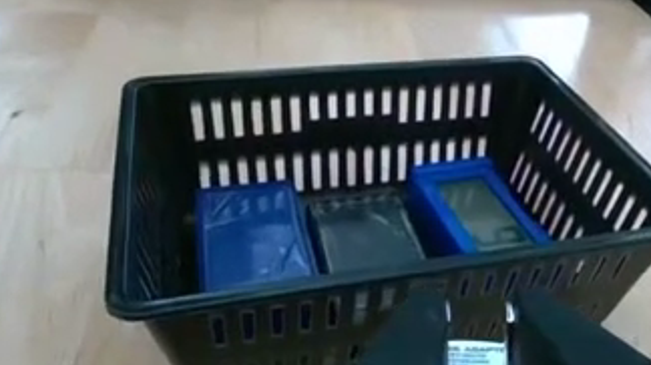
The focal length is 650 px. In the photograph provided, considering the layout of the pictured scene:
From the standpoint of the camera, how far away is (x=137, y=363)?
183 mm

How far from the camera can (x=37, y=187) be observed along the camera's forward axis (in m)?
0.242

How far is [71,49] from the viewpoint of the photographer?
339mm

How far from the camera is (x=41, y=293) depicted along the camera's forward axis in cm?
20.2

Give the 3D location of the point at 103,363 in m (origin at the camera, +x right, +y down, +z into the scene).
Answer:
(-0.059, 0.049, 0.183)

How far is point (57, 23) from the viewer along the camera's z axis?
1.193 ft

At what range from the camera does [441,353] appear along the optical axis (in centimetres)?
7.7

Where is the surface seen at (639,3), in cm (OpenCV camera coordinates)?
(22.1, -12.7, 43.4)

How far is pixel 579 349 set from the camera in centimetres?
7.4

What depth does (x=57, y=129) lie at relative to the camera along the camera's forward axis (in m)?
0.276

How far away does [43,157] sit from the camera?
0.259 meters

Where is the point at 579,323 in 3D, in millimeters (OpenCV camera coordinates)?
(34, 19, 83)
